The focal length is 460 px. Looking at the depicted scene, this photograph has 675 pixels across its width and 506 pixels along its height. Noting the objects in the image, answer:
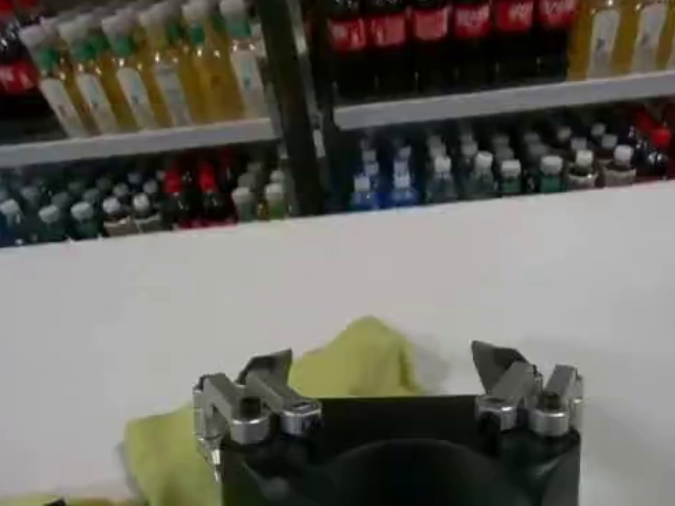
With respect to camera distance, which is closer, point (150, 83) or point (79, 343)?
point (79, 343)

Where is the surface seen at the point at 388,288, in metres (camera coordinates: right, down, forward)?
(0.035, 0.024, 0.306)

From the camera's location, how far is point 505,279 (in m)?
0.29

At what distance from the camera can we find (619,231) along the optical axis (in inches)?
12.41

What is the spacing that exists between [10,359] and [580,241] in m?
0.39

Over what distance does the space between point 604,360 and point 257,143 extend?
3.141 ft

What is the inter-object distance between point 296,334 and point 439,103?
0.66 meters

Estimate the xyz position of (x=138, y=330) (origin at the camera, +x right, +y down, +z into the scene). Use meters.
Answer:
(-0.131, 0.051, 0.311)

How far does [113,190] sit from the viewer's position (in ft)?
3.47

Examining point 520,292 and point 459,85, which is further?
point 459,85

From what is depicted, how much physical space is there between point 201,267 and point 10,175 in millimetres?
1114

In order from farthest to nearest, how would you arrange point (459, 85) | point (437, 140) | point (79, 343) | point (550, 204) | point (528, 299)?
point (437, 140) → point (459, 85) → point (550, 204) → point (79, 343) → point (528, 299)

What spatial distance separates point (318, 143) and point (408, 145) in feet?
0.97

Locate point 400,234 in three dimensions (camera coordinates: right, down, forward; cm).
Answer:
(5.1, -1.5, 35.8)

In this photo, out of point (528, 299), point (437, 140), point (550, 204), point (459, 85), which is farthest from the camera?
point (437, 140)

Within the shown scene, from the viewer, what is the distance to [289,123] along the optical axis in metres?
0.77

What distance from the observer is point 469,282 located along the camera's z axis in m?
0.30

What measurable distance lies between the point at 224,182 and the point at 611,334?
35.21 inches

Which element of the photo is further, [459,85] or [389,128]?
[389,128]

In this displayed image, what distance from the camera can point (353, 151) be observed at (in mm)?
993

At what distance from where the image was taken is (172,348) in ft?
0.95

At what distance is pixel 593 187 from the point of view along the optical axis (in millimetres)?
866

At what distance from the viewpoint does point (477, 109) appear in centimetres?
81.9
